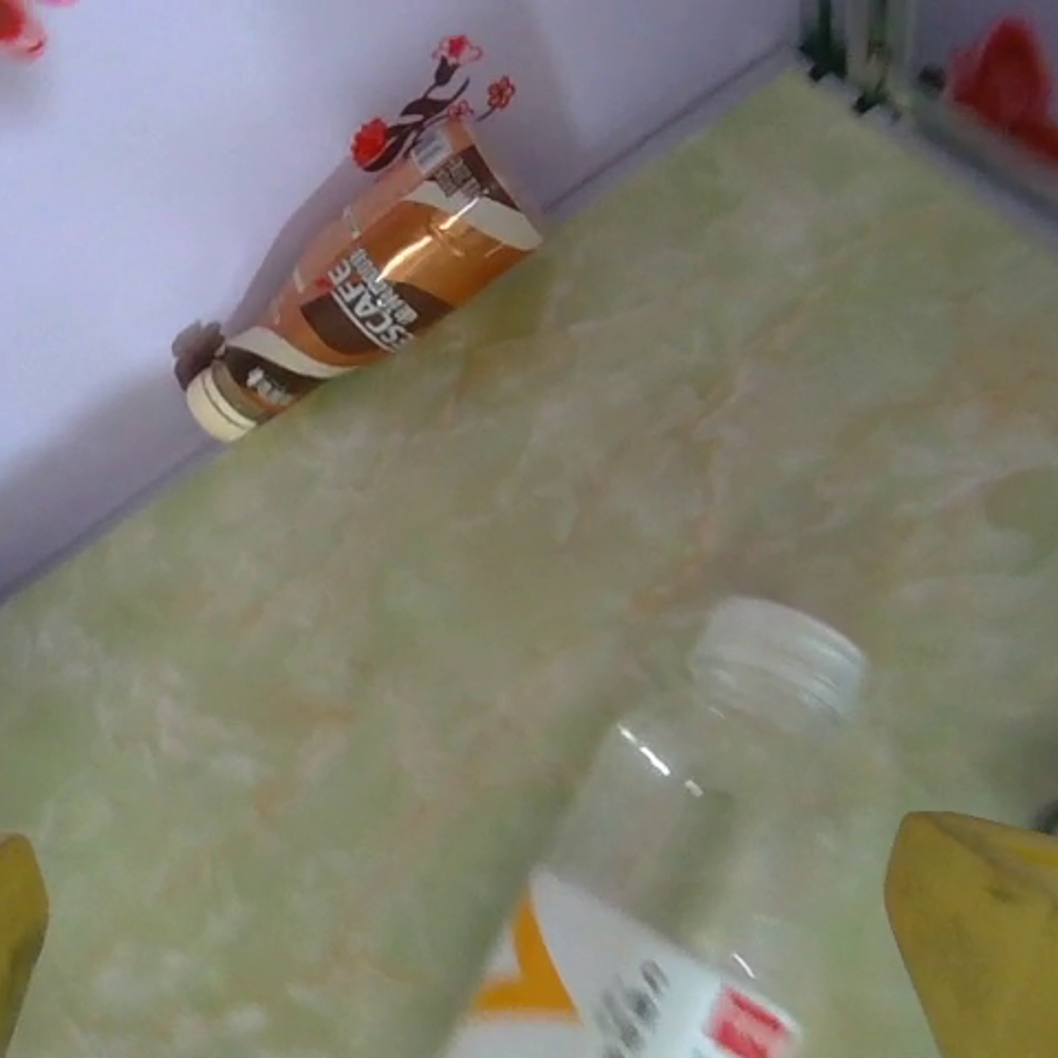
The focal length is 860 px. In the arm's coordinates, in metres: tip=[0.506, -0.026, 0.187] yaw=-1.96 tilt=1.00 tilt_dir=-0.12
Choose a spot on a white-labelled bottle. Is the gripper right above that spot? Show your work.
White-labelled bottle: pixel (657, 937)
Going straight down, the gripper lands at: (667, 933)
Gap right in the image ≈ -0.002 m
Gap up in the image ≈ 0.000 m
Image right, in the arm's axes = (cos(yaw), sin(yaw)) = (cos(-1.96), sin(-1.96)) = (-0.379, -0.925)
Image up, in the arm's axes = (-sin(yaw), cos(yaw)) = (0.925, -0.379)
Move = gap right * image right + gap up * image up = -0.002 * (-0.379, -0.925) + 0.000 * (0.925, -0.379) = (0.001, 0.002) m
New position = tip + move = (0.506, -0.026) + (0.001, 0.002) = (0.507, -0.024) m
Distance to move = sqrt(0.001^2 + 0.002^2) = 0.002 m
Lined up (within 0.02 m)? 0.002 < 0.02, so yes
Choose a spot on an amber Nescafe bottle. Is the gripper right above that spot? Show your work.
Amber Nescafe bottle: pixel (437, 230)
Going straight down, the gripper lands at: (667, 933)
Gap right in the image ≈ -0.049 m
Gap up in the image ≈ 0.232 m
Image right, in the arm's axes = (cos(yaw), sin(yaw)) = (cos(-1.96), sin(-1.96)) = (-0.379, -0.925)
Image up, in the arm's axes = (-sin(yaw), cos(yaw)) = (0.925, -0.379)
Move = gap right * image right + gap up * image up = -0.049 * (-0.379, -0.925) + 0.232 * (0.925, -0.379) = (0.233, -0.043) m
New position = tip + move = (0.506, -0.026) + (0.233, -0.043) = (0.739, -0.069) m
Distance to move = sqrt(0.233^2 + (-0.043)^2) = 0.237 m
Lined up (within 0.02 m)? 0.237 >= 0.02, so no
